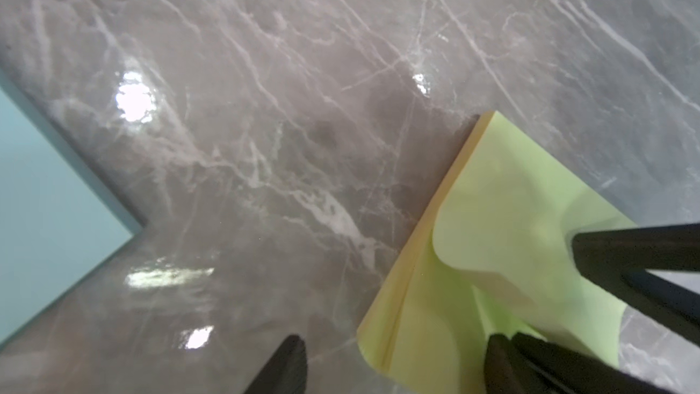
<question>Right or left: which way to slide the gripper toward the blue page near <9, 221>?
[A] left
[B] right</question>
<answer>[A] left</answer>
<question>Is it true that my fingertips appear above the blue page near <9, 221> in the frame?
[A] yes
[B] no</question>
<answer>[B] no</answer>
